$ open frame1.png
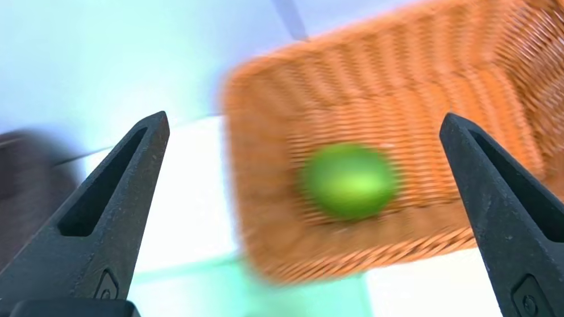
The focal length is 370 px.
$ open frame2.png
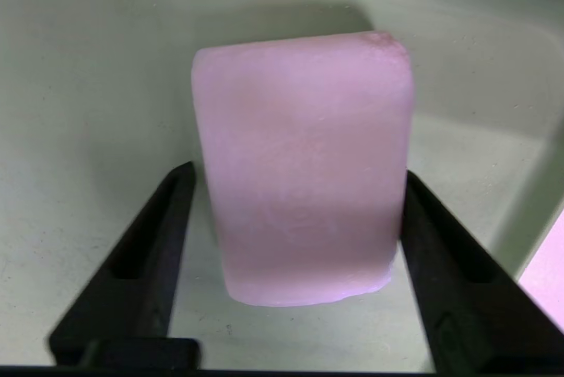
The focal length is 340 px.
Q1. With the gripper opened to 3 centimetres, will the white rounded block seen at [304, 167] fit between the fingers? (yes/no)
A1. no

